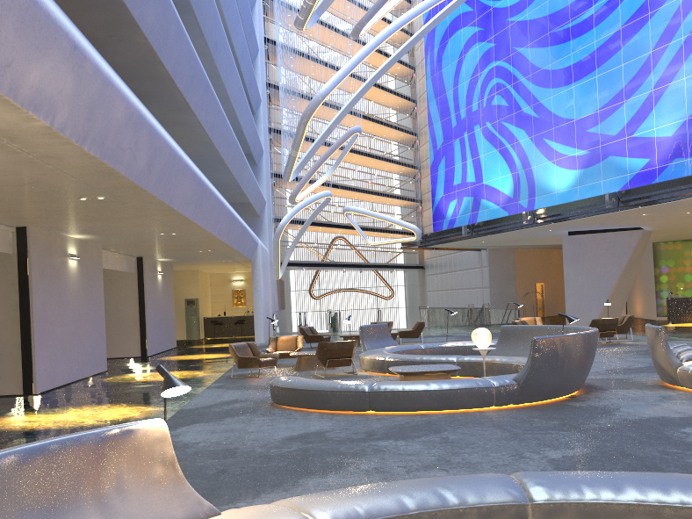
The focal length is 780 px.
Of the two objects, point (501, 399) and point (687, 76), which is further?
point (687, 76)

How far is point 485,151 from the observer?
3676cm

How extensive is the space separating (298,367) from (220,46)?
32.0 ft

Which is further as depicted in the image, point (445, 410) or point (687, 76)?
point (687, 76)

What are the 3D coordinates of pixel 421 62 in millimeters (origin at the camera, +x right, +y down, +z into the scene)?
(5636, -14818, 59809)

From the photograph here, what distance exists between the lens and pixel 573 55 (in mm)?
30463

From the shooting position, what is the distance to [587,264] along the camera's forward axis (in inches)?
1318

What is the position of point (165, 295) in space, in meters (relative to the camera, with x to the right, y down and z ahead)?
(-6.98, 1.39, 29.82)

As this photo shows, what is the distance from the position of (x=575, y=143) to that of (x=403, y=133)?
3038 cm

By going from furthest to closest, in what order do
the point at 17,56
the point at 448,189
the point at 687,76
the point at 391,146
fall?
the point at 391,146, the point at 448,189, the point at 687,76, the point at 17,56

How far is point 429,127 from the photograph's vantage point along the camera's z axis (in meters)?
42.2

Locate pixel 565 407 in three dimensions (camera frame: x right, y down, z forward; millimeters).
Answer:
(3026, 2056, 10829)

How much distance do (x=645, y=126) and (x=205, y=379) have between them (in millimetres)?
17807

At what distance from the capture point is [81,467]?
3.99m

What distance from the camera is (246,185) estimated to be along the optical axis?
30.0 meters

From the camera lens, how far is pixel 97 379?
1834 centimetres

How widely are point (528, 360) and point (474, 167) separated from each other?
90.1ft

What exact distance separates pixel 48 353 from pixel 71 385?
4.24 ft

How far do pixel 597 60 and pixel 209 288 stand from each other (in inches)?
917

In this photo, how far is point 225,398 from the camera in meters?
13.5

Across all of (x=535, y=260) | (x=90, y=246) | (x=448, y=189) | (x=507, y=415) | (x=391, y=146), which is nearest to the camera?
(x=507, y=415)

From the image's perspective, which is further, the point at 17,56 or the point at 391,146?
the point at 391,146

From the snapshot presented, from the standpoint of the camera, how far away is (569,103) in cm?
3070
